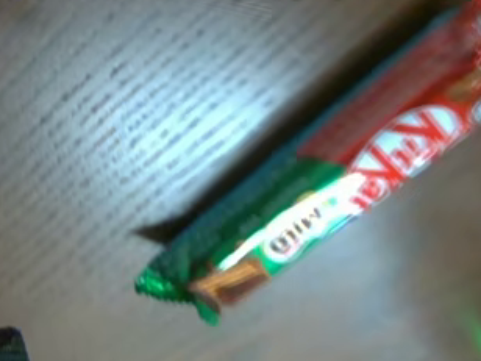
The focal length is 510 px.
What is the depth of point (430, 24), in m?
0.141
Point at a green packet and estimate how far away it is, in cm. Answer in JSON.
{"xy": [456, 72], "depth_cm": 13.4}
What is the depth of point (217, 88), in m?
0.141
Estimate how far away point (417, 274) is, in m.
0.218
